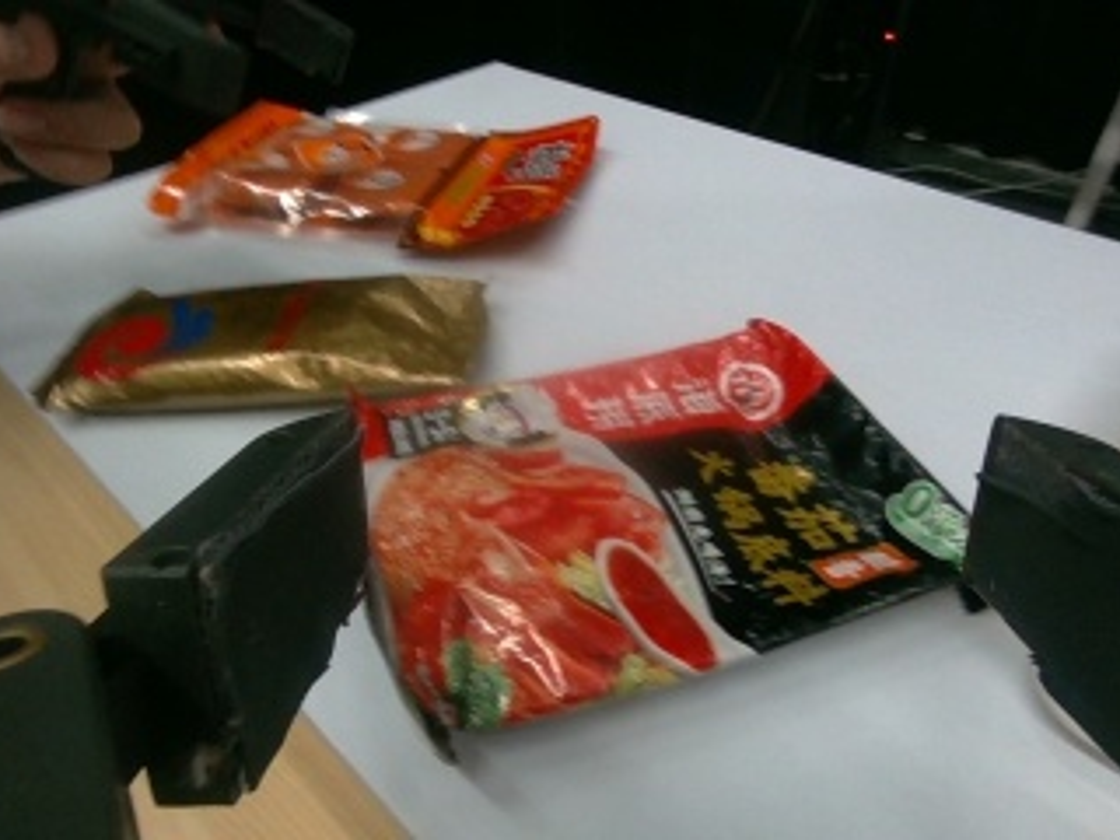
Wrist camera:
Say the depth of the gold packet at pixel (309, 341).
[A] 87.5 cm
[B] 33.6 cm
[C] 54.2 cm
[B]
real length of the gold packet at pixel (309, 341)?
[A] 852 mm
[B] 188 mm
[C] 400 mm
[B]
